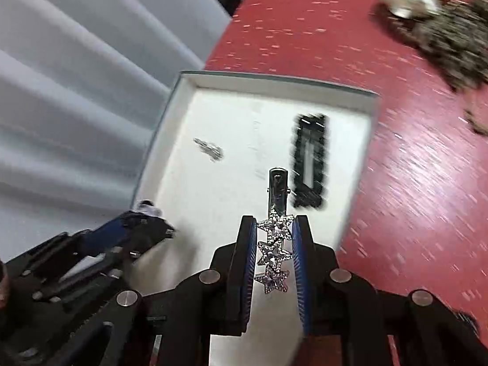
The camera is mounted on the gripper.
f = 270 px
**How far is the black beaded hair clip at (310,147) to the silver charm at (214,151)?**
About 9.7 cm.

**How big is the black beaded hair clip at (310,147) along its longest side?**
About 7.6 cm.

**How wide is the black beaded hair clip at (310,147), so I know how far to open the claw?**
About 2.5 cm.

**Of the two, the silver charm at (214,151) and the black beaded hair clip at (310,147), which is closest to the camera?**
The black beaded hair clip.

